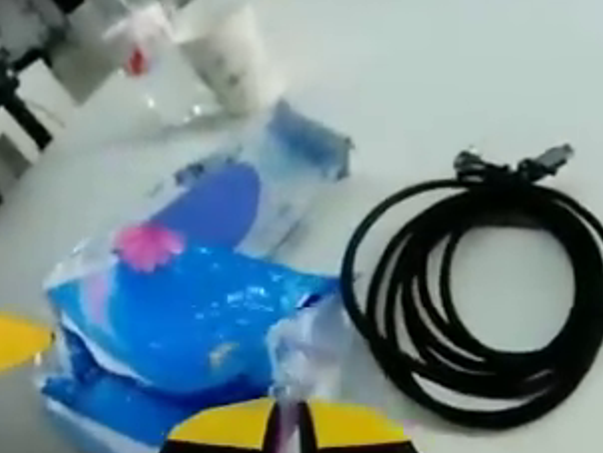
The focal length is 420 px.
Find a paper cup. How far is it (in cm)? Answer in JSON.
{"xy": [226, 50], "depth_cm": 30.0}
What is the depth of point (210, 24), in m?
0.33
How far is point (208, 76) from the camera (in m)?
0.32
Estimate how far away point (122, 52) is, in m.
0.34
